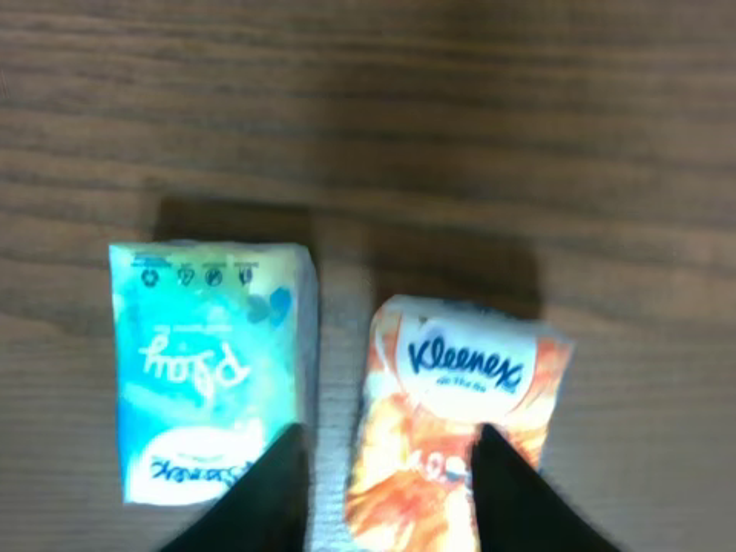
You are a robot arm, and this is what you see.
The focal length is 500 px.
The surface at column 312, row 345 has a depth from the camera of 5.8 in.
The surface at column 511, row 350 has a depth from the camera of 5.1 in.
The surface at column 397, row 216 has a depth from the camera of 6.1 in.
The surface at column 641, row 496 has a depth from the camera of 6.5 in.
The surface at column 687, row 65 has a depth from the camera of 5.9 in.
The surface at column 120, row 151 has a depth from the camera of 6.0 in.
